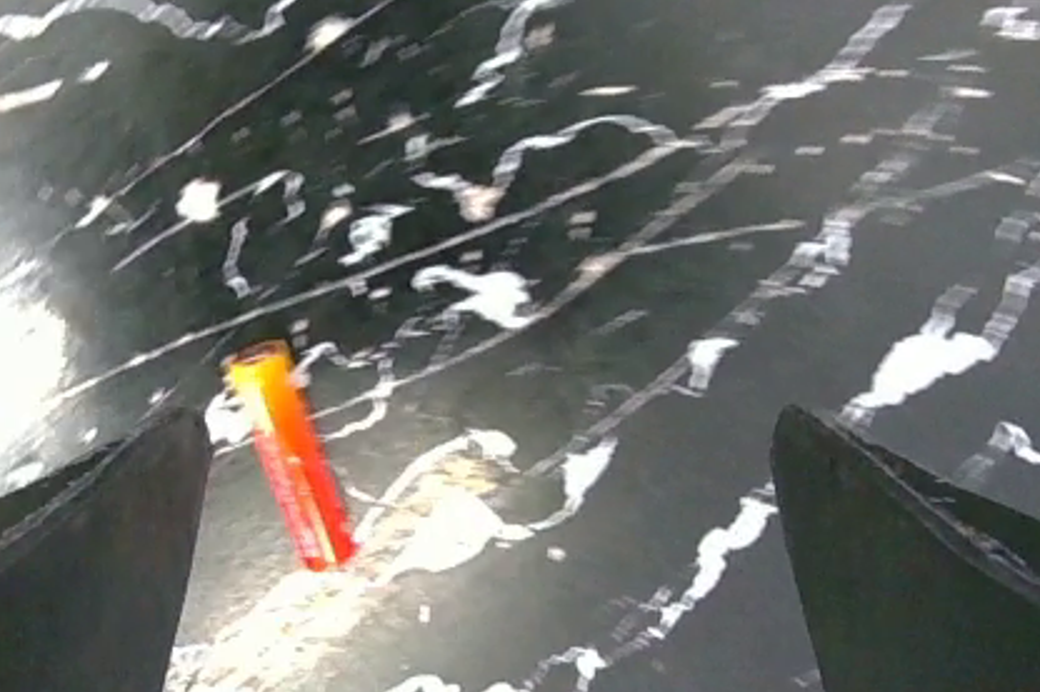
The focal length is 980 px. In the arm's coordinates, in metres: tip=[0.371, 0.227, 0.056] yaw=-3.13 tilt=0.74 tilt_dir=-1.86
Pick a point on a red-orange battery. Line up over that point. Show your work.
Red-orange battery: pixel (263, 370)
Where the gripper would land: (442, 376)
Error right in the image ≈ -0.033 m
Error up in the image ≈ 0.003 m
Image right, in the arm's axes = (cos(yaw), sin(yaw)) = (cos(-3.13), sin(-3.13)) = (-1.000, -0.012)
Image up, in the arm's axes = (-sin(yaw), cos(yaw)) = (0.012, -1.000)
Move = error right × image right + error up × image up = -0.033 × (-1.000, -0.012) + 0.003 × (0.012, -1.000) = (0.033, -0.003) m
Goal = tip + move = (0.371, 0.227) + (0.033, -0.003) = (0.404, 0.224) m
Distance to move = √(0.033² + (-0.003)²) = 0.033 m
Already lined up (within 0.02 m)? 0.033 ≥ 0.02, so no
